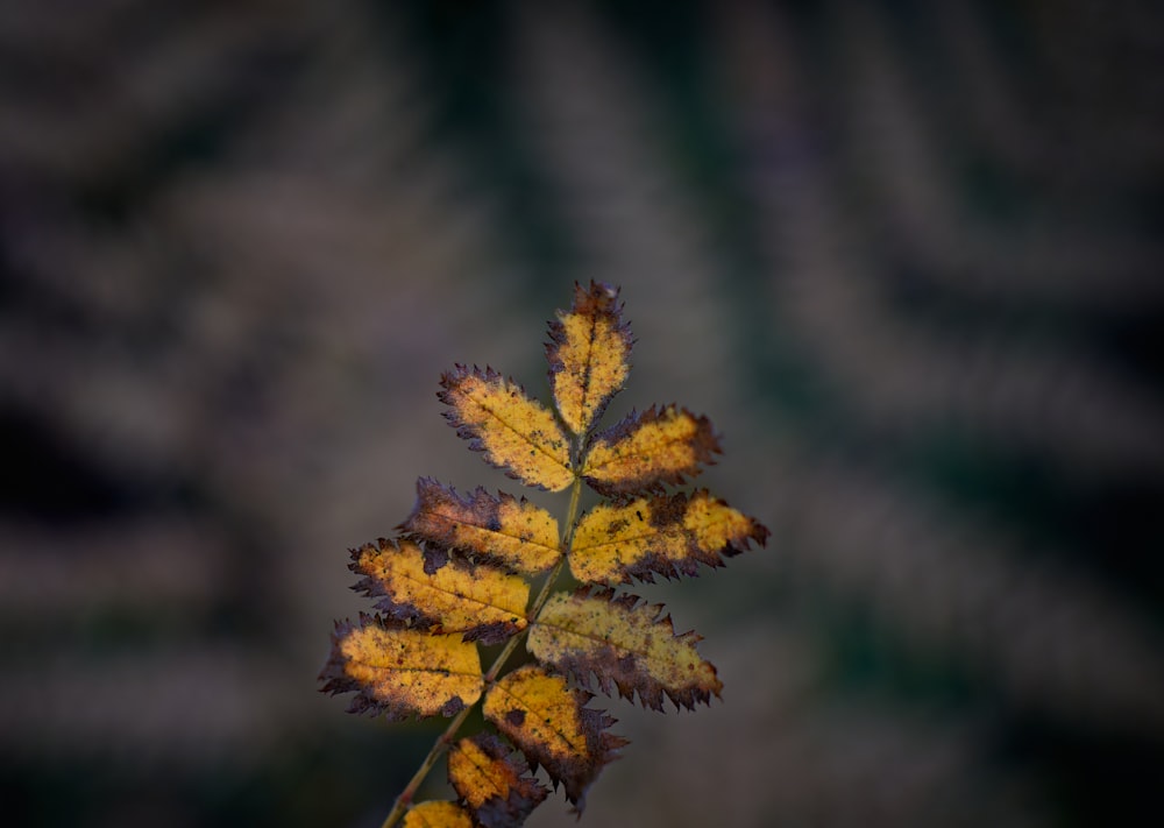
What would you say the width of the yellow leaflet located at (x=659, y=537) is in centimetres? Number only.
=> 0.8
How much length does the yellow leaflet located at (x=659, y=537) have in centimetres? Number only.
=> 1.9
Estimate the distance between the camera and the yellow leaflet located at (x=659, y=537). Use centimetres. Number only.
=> 10.1
